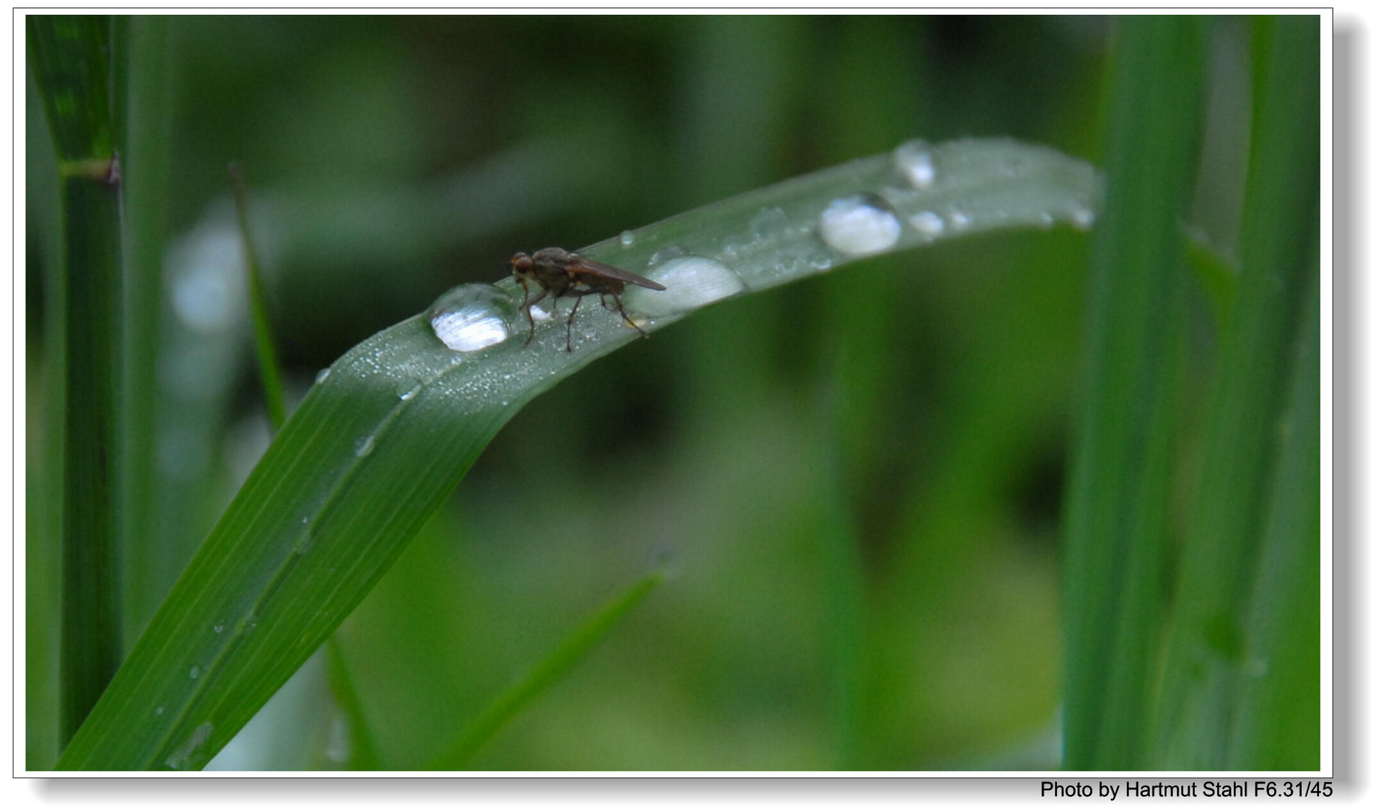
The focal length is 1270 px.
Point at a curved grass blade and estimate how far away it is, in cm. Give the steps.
Position in the image: (466, 398)
Edges: (58, 763), (1047, 148)
Size in the image = sqrt((1047 - 58)**2 + (763 - 148)**2) = 1165 px
True size ~ 5.6 cm
Depth = focal length * true size / size in the image = 1270 * 5.6 / 1165 = 6.1 cm
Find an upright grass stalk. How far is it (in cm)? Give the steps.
Position in the image: (1129, 394)
Edges: (1096, 765), (1163, 17)
Size in the image = sqrt((1163 - 1096)**2 + (765 - 17)**2) = 751 px
True size ~ 3.9 cm
Depth = focal length * true size / size in the image = 1270 * 3.9 / 751 = 6.6 cm
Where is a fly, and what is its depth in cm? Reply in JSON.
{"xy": [573, 283], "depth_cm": 7.2}
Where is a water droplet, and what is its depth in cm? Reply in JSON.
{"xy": [684, 285], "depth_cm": 7.1}
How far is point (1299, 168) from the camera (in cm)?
6.6
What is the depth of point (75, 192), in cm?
5.9
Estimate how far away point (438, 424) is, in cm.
6.2
